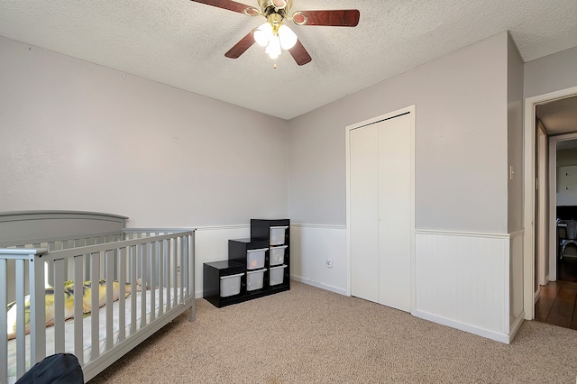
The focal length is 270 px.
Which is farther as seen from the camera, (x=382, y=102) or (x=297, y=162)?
(x=297, y=162)

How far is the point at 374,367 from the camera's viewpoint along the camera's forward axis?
5.63 ft

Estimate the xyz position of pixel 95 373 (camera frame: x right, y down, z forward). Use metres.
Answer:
(-1.00, 0.94, 1.41)

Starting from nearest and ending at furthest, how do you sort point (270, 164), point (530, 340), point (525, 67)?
point (530, 340) → point (525, 67) → point (270, 164)

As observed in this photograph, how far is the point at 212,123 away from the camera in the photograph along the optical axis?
10.9ft

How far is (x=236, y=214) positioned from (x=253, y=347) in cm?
182

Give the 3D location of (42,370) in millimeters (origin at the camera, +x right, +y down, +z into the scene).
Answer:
(-549, 400, 612)

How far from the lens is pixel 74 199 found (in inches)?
93.4

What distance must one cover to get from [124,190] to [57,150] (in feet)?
2.00

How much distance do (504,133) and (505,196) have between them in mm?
476

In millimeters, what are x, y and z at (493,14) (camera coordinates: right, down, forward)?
(1400, -1209, 1870)

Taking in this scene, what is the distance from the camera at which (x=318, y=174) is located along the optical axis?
3.62 m

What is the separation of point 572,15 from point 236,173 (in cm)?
324

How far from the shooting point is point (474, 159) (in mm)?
2211

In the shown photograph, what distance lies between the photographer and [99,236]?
2.35 m

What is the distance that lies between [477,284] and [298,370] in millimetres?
1560

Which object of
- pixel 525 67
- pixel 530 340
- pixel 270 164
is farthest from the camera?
pixel 270 164

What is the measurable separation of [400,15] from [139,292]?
2.81m

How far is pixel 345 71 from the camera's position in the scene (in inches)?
105

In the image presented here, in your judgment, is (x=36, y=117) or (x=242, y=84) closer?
(x=36, y=117)

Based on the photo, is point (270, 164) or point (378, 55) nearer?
point (378, 55)

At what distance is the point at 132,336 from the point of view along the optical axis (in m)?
1.71

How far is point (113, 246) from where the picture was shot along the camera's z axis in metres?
1.62
